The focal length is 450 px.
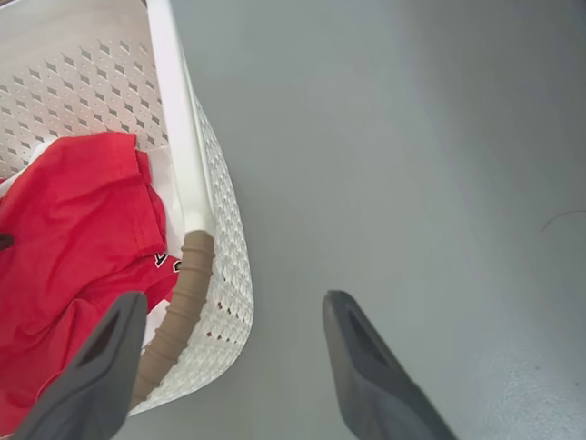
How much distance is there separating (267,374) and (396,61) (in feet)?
0.779

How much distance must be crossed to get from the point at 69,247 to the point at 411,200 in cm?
22.9

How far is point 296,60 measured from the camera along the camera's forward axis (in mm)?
368

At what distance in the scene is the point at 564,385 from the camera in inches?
9.87

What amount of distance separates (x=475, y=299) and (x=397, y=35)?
198 millimetres

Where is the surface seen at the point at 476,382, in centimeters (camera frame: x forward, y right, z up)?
(26.0, 10.7, -9.4)

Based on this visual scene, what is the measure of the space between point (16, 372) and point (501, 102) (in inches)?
14.36

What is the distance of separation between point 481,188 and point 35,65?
285 mm

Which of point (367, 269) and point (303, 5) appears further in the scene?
point (303, 5)

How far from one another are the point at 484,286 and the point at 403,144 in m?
0.109

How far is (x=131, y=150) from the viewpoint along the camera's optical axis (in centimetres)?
30.7

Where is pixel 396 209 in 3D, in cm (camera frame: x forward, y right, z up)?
(30.9, 6.7, 0.6)

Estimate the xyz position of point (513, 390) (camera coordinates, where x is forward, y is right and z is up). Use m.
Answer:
(0.255, 0.126, -0.097)

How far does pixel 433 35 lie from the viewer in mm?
349

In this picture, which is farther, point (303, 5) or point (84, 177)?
point (303, 5)

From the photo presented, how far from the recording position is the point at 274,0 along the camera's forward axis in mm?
394

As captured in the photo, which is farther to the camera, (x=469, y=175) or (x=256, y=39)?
(x=256, y=39)

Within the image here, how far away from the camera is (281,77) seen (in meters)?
0.366

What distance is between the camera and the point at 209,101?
1.226ft

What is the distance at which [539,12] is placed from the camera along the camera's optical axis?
0.337 m

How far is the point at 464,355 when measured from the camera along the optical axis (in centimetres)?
26.7
